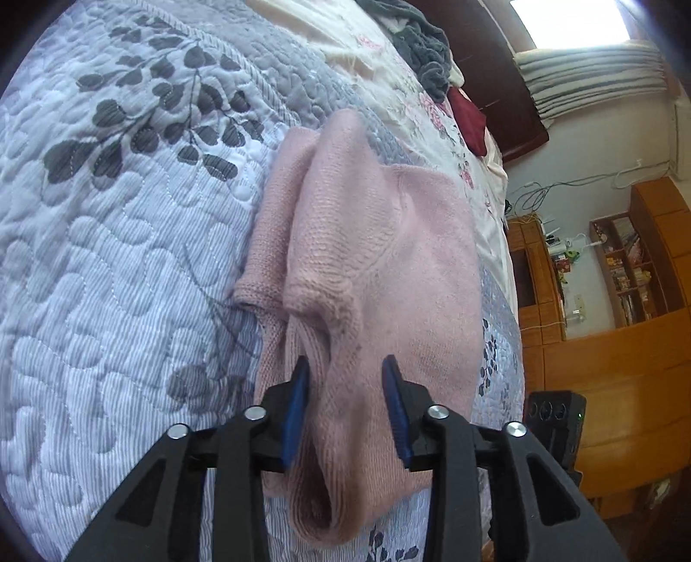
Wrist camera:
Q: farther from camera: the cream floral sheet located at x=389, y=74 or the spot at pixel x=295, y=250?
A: The cream floral sheet located at x=389, y=74.
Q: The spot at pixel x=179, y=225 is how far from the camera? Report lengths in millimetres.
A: 115 millimetres.
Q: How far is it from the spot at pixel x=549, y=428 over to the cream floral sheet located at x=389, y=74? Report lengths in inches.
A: 28 inches.
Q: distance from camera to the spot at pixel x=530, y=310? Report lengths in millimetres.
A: 1623 millimetres.
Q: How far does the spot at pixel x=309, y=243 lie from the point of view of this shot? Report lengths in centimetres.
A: 13 centimetres.
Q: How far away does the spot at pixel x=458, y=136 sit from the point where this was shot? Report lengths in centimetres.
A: 74 centimetres.
